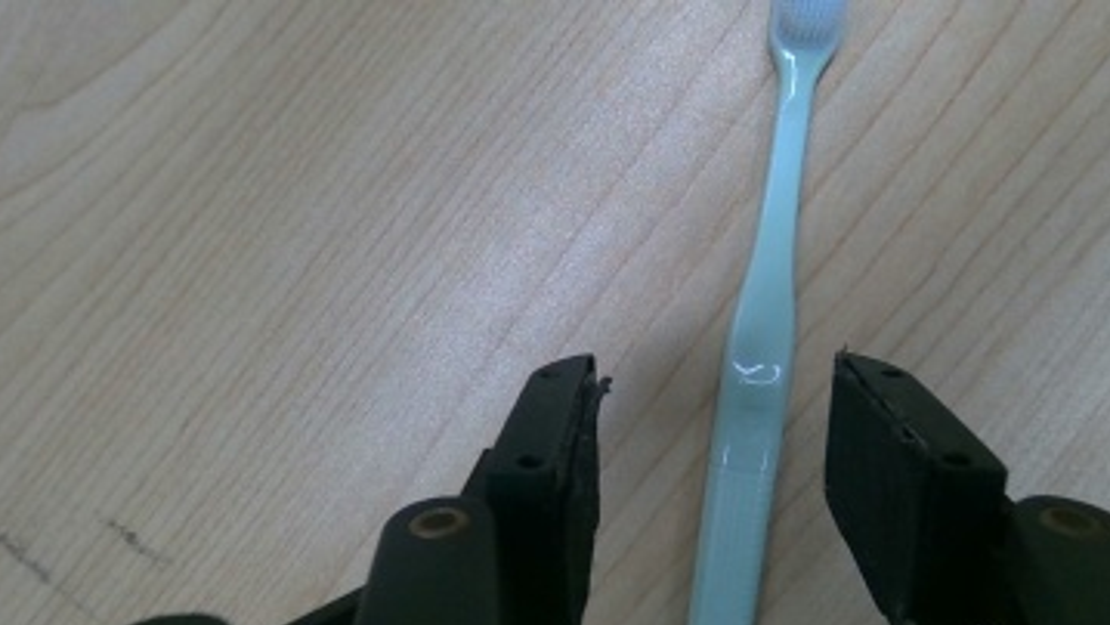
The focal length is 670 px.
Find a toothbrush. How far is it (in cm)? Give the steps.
Location: (759, 385)
Opposite edges: (724, 366), (789, 375)
Span in pixels = √((789 − 724)² + (375 − 366)²) = 66 px
True span ≈ 1.2 cm
Depth = focal length × true span / span in pixels = 670 × 1.2 / 66 = 12.2 cm
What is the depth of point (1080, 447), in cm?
12.7
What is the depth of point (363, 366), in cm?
13.6
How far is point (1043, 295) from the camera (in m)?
0.124
